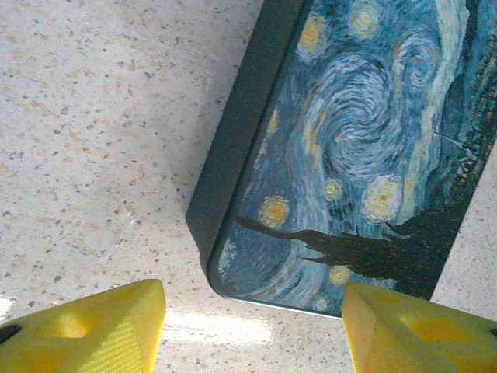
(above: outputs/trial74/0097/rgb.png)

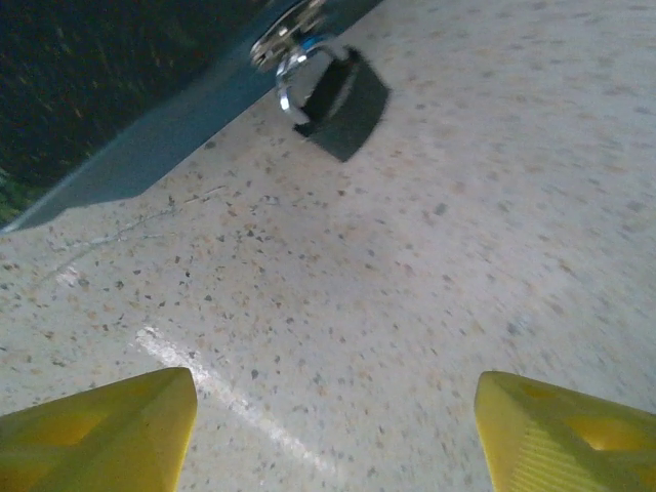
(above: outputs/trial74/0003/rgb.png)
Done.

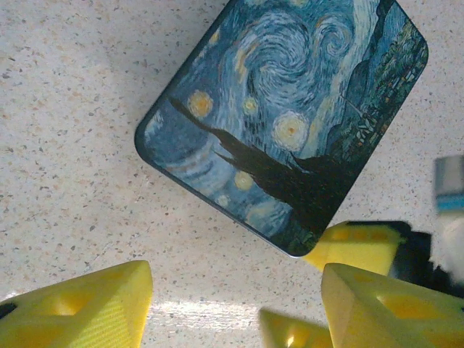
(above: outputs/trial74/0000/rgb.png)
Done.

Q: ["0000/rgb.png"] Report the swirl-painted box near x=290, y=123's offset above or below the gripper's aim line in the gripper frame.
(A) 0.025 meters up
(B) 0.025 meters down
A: (A) 0.025 meters up
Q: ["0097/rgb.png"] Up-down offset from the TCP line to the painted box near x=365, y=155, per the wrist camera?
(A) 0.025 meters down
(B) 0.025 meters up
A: (B) 0.025 meters up
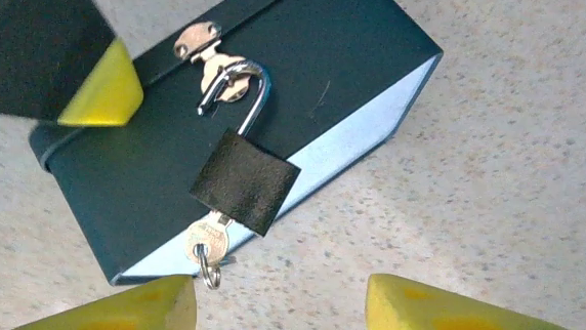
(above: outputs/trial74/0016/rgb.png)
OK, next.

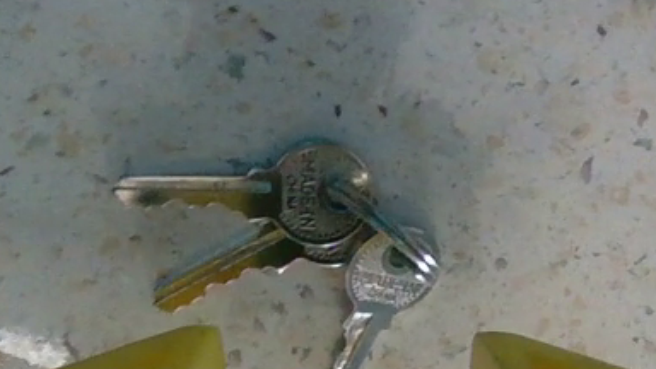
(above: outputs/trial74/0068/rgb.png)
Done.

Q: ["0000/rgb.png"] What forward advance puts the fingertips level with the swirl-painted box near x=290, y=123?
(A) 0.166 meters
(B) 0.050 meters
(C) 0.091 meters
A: (C) 0.091 meters
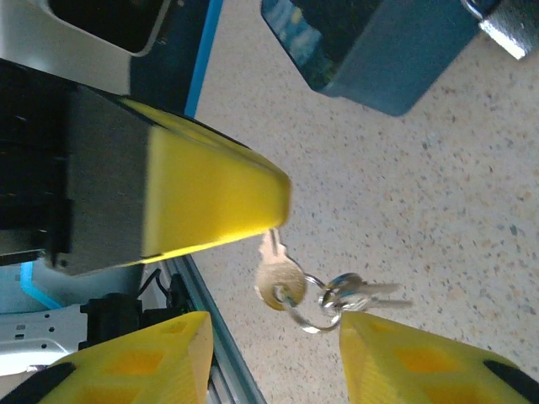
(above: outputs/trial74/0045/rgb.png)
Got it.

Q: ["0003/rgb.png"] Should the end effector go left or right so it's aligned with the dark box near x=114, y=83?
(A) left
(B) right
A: (A) left
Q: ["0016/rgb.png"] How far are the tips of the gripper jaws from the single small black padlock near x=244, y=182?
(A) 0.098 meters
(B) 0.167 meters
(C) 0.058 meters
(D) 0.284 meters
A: (C) 0.058 meters
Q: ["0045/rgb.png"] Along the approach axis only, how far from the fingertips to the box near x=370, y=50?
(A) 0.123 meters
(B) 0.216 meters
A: (A) 0.123 meters
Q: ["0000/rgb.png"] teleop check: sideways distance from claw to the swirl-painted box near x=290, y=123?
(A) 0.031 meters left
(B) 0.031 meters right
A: (B) 0.031 meters right
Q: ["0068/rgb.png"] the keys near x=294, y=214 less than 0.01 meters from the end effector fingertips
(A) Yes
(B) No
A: (B) No
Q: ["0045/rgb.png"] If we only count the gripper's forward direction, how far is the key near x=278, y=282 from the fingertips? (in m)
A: 0.008 meters.
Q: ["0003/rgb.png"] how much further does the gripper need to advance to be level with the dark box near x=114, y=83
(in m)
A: 0.017 meters.
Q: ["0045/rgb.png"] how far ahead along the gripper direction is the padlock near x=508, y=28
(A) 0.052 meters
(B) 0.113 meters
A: (B) 0.113 meters
